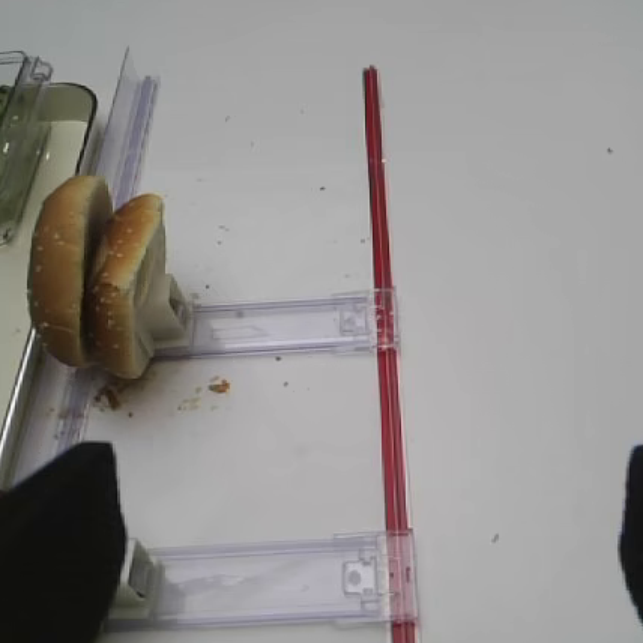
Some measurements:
What lateral offset do the fingertips have to make up to be aligned with the red strip?
=> 1.0 cm to the right.
From the fingertips, how far forward (along the gripper axis) is the red strip?
=> Approx. 25.3 cm.
